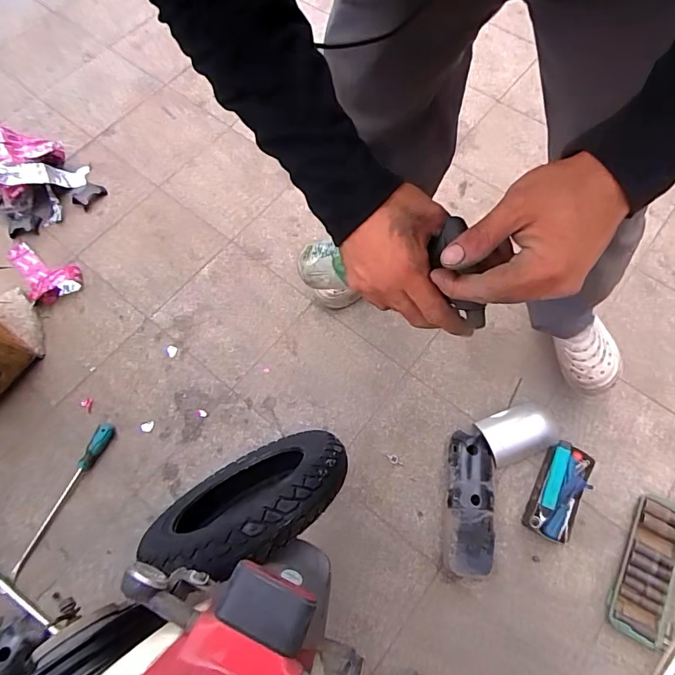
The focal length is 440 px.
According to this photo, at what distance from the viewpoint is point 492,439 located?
957 millimetres

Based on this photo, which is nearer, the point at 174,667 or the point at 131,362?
the point at 174,667

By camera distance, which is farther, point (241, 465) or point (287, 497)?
point (241, 465)

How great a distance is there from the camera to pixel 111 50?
1.537 meters

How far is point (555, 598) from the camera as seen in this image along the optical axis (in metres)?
0.868

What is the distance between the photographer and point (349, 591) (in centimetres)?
87.7

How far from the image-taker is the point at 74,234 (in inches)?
48.58

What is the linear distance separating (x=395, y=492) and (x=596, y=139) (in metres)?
0.793

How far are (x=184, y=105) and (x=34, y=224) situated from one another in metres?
0.589

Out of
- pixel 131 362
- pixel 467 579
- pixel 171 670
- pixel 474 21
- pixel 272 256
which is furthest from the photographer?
pixel 272 256

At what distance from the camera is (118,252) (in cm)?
119.5

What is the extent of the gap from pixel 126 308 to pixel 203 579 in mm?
799

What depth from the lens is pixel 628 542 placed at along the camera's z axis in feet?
2.914

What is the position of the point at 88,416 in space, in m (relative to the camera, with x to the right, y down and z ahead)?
(-0.575, 0.182, 1.026)

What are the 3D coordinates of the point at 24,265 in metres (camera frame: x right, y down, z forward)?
(-0.830, -0.192, 1.177)

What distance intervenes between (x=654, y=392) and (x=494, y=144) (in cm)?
81.0

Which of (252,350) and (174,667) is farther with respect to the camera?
(252,350)

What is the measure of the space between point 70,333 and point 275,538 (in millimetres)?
815

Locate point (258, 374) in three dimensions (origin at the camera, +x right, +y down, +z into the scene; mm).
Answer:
(-189, 89, 1055)

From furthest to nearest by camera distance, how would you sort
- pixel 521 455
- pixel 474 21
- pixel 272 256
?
pixel 272 256 → pixel 521 455 → pixel 474 21

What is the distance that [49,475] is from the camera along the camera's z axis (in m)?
0.989

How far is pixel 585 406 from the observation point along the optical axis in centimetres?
100.0

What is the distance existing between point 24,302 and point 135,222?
34.4 centimetres
